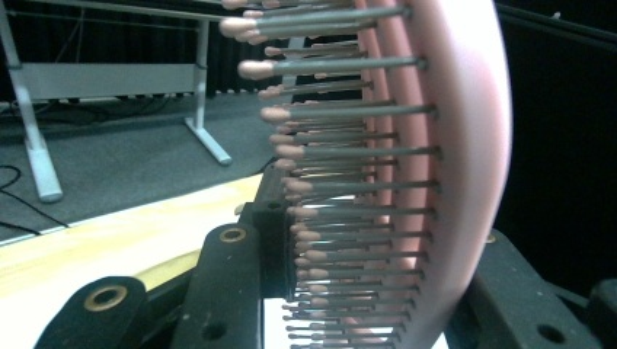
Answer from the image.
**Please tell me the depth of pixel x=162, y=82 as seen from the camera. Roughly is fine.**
about 1.6 metres

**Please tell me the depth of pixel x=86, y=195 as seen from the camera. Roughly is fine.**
about 1.2 metres

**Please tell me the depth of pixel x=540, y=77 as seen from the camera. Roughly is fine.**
about 0.9 metres

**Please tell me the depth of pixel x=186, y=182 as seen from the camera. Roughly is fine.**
about 1.5 metres

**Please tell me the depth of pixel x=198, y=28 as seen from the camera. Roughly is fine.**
about 1.5 metres

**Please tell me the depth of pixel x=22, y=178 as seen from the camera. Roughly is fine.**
about 1.2 metres

